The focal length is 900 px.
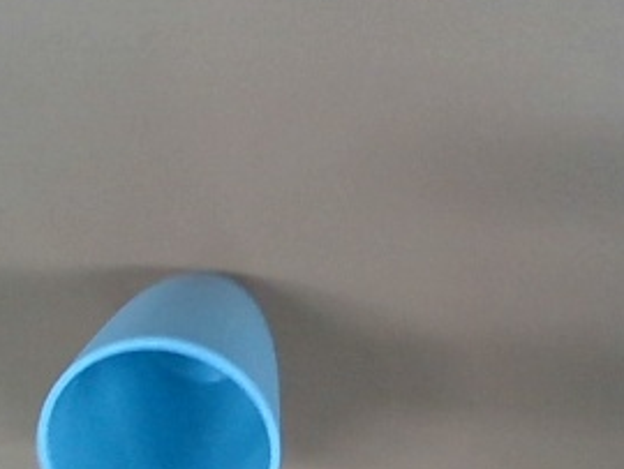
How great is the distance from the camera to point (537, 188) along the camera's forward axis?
1.205 ft

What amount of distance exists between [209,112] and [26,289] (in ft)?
0.366

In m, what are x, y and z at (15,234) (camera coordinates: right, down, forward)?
(-0.125, 0.000, 0.377)

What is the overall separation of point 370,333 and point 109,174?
0.423 feet

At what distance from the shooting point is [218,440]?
0.355 meters

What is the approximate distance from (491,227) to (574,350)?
6.8cm

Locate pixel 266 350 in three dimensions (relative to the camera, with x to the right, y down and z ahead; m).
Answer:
(-0.017, 0.044, 0.336)

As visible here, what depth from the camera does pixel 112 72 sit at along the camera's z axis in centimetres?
35.8

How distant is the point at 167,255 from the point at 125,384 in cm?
5.7

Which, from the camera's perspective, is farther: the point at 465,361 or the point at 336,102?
the point at 465,361

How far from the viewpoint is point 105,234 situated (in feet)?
1.236

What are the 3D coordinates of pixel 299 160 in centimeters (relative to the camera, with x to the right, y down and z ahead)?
(-0.5, -3.0, 36.6)

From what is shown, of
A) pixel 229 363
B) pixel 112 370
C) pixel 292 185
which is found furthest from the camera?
pixel 292 185

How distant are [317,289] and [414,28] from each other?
0.115 meters

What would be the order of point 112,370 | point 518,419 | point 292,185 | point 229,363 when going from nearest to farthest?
point 229,363 < point 112,370 < point 292,185 < point 518,419

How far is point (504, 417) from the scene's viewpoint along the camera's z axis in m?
0.397

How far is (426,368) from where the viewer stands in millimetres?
391

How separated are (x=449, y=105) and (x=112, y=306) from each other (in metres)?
0.166

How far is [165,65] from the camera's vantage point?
0.356m

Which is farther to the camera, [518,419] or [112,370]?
[518,419]

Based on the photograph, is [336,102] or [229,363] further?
[336,102]

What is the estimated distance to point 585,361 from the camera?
389mm

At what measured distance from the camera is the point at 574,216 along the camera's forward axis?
37.0cm
